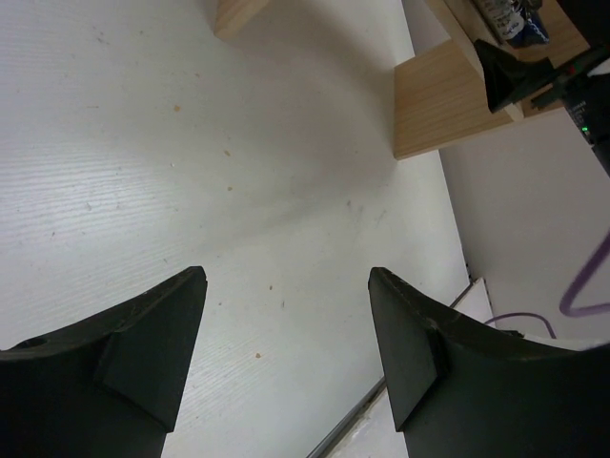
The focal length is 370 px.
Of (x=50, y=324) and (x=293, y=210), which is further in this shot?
(x=293, y=210)

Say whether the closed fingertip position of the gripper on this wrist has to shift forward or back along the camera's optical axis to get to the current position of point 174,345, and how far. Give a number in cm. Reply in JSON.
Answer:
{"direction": "back", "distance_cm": 3.9}

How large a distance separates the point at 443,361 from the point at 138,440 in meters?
0.073

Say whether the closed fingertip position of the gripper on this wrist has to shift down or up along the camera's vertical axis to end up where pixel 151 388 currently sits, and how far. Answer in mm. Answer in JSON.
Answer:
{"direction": "down", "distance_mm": 23}

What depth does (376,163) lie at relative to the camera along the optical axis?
2.074 feet

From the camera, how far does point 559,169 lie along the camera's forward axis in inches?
29.28

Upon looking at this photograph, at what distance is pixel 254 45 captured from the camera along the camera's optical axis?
0.461 m

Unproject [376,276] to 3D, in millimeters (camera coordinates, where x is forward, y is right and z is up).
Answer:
(140, 26, -16)

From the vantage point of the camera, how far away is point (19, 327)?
10.28 inches

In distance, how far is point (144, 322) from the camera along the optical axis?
90mm

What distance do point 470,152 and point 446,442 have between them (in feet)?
2.852

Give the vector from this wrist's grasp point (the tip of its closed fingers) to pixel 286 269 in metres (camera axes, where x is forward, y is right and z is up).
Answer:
(0.303, -0.020, -0.026)

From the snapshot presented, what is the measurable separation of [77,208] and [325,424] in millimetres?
372

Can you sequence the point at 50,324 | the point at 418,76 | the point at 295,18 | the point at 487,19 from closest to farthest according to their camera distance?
the point at 50,324
the point at 487,19
the point at 295,18
the point at 418,76

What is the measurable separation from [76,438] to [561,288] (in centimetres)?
95.6

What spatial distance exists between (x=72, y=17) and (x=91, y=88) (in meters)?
0.061

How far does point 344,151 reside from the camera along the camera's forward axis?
570mm

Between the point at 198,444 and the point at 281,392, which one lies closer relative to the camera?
the point at 198,444

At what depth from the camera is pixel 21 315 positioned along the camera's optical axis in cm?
26.3

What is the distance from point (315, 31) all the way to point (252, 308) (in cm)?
41.9

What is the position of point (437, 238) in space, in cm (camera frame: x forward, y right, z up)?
(75.6, 26.3, -0.7)

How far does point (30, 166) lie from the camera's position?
27.8cm

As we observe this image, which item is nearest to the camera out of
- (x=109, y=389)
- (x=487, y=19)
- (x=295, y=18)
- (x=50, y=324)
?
(x=109, y=389)

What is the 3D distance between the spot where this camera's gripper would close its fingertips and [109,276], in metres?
0.226

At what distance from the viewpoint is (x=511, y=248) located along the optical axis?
0.849m

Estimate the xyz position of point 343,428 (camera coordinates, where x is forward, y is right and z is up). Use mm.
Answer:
(488, 48, -256)

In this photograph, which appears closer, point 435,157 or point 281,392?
point 281,392
